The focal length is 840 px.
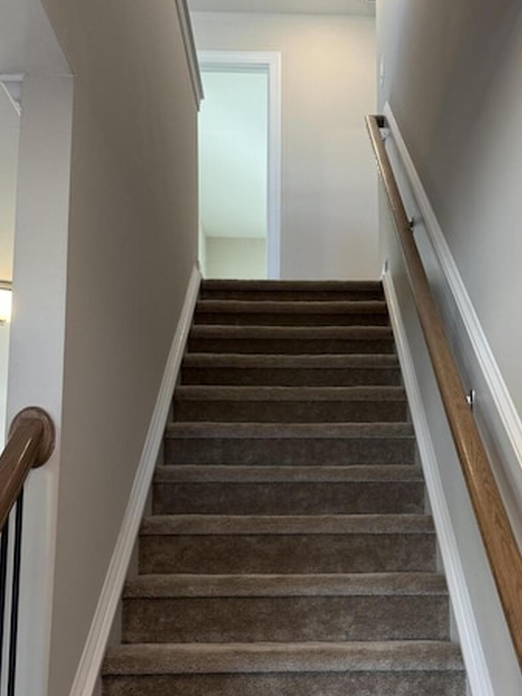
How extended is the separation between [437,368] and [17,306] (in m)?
0.95

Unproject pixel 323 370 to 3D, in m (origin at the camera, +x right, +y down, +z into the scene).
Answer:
(0.27, 0.10, 3.56)

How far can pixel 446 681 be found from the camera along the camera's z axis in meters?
2.02

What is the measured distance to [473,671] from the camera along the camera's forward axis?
1.95 meters

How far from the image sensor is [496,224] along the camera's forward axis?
1945mm

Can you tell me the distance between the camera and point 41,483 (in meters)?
1.82

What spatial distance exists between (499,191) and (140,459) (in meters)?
1.42

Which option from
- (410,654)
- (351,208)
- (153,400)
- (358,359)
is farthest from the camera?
(351,208)

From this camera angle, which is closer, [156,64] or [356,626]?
[356,626]

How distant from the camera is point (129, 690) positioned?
208 centimetres

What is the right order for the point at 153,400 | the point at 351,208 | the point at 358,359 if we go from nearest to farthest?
the point at 153,400 → the point at 358,359 → the point at 351,208

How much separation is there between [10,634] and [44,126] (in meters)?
1.12

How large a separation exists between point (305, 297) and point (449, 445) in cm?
201

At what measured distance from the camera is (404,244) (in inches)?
107

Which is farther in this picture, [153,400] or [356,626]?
[153,400]

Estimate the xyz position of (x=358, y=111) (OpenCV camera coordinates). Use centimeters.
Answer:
(65, -154, 578)

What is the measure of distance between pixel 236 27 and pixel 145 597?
4538mm

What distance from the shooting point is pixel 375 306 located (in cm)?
409

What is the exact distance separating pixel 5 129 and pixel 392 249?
7.25 feet

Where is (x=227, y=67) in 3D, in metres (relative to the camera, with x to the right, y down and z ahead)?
(-0.20, -1.82, 5.94)

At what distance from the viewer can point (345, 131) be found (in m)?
5.75

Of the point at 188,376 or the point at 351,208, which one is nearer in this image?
the point at 188,376

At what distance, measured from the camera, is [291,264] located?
5.57m
